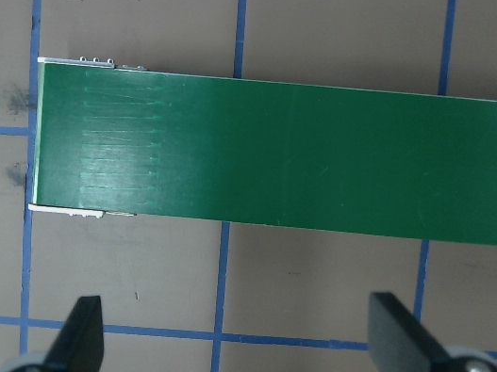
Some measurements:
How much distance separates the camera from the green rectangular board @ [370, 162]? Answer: 44.9cm.
